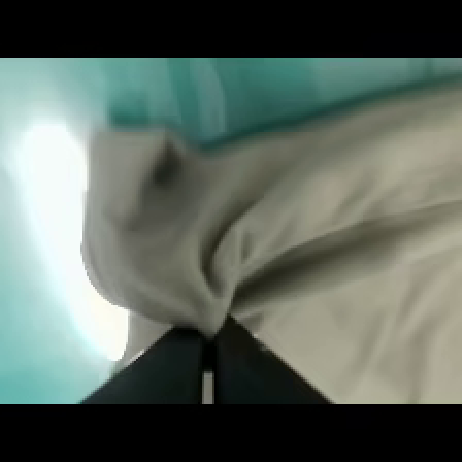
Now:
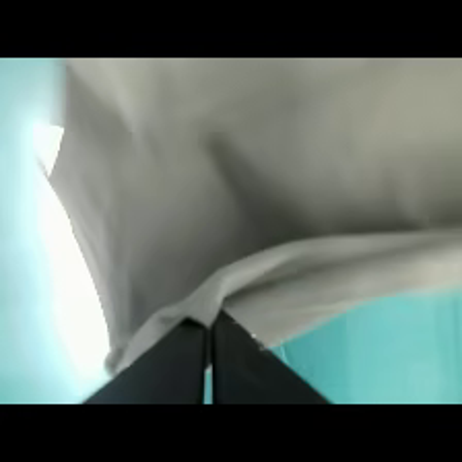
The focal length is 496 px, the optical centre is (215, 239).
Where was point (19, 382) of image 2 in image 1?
out of view
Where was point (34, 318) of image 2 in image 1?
out of view
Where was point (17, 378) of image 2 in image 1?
out of view
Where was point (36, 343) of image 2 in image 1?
out of view
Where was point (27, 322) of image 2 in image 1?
out of view
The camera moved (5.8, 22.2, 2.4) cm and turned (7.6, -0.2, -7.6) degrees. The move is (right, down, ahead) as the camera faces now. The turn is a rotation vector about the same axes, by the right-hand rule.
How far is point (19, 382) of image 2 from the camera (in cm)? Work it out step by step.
In image 1: out of view, so can't triangulate
Depth ~ 31.6 cm
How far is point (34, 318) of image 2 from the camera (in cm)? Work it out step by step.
In image 1: out of view, so can't triangulate
Depth ~ 31.2 cm
